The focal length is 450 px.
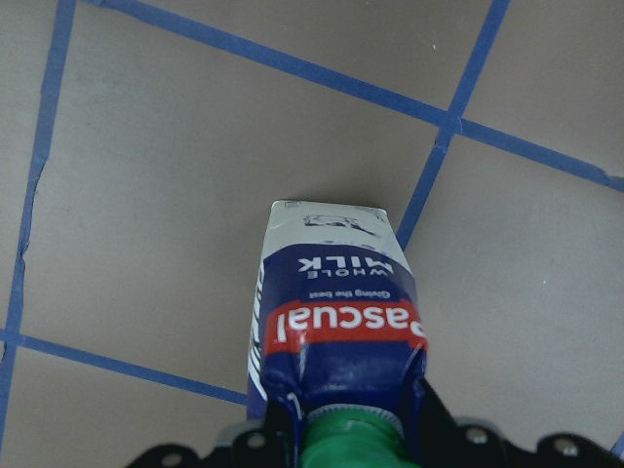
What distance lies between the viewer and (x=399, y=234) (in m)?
0.306

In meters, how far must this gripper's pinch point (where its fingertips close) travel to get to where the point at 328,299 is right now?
0.036

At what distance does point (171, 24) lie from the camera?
263 millimetres

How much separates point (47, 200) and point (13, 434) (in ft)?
0.654

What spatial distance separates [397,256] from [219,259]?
144mm

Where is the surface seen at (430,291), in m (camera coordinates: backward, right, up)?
(-0.320, 0.080, -0.043)

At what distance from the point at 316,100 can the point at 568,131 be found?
0.162 m

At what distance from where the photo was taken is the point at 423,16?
0.865 feet

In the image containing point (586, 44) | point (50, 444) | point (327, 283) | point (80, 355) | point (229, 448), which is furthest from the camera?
point (50, 444)

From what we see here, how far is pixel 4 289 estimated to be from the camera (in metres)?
0.313

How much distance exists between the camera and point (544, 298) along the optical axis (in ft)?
1.060

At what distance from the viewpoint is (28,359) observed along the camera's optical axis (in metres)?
0.331

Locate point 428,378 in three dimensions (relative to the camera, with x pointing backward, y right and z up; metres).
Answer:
(-0.342, 0.084, -0.112)

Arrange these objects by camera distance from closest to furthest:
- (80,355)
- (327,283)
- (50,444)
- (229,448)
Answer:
1. (229,448)
2. (327,283)
3. (80,355)
4. (50,444)

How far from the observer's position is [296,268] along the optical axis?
186 mm

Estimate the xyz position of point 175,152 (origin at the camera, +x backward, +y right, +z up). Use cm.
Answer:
(-28.6, -9.0, 5.0)

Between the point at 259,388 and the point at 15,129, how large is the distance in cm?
22.8

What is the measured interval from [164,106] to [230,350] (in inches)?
6.92

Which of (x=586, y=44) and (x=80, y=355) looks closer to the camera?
(x=586, y=44)

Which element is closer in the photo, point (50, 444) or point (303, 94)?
point (303, 94)

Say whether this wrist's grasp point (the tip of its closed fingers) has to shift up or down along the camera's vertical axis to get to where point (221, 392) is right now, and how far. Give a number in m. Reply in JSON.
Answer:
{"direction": "down", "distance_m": 0.063}

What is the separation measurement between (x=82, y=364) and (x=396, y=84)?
0.297m

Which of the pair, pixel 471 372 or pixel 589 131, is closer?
pixel 589 131

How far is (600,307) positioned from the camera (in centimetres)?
32.6

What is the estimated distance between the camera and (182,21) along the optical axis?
263 millimetres

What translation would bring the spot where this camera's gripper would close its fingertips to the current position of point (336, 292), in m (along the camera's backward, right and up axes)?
(-0.008, -0.004, 0.037)

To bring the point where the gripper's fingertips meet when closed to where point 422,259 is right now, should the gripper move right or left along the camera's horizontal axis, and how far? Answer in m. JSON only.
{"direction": "right", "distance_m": 0.062}
